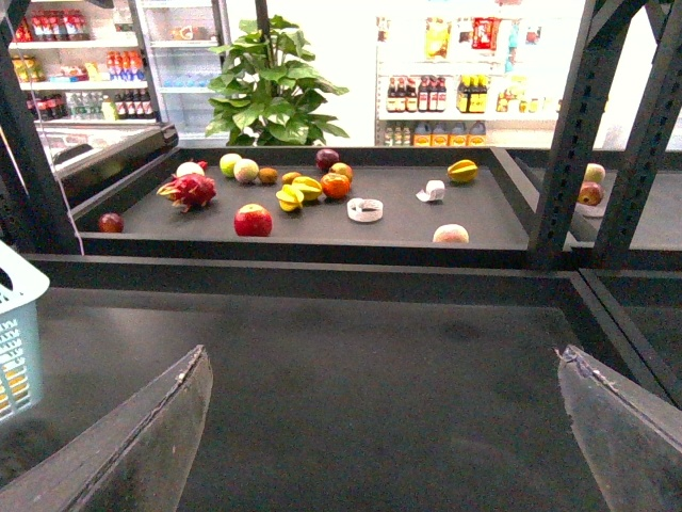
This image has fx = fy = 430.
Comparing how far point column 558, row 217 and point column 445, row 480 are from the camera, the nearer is point column 445, row 480.
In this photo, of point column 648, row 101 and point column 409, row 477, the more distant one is point column 648, row 101.
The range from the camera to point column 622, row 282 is 79.4 cm.
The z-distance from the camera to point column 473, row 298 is 81.9 cm.
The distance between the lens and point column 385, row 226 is 111.7 cm.
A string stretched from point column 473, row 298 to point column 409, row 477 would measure 39.3 cm.
